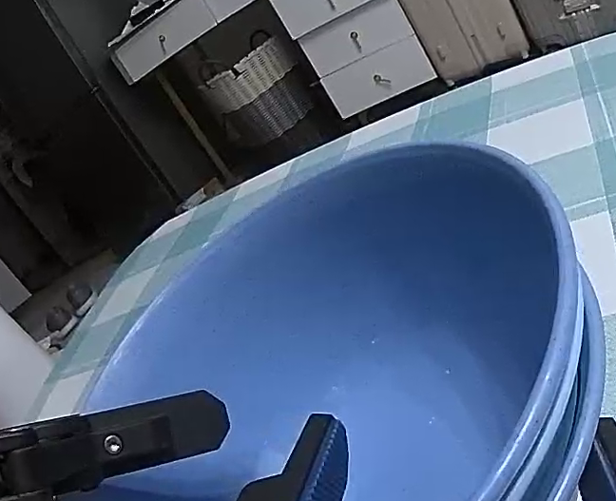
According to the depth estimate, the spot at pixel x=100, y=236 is 11 ft from the camera.
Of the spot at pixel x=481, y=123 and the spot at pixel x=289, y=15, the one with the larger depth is the spot at pixel x=289, y=15.
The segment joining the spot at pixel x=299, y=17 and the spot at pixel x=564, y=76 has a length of 6 ft.
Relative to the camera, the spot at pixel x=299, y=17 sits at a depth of 7 ft.
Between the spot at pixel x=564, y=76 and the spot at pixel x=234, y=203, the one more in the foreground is the spot at pixel x=564, y=76.
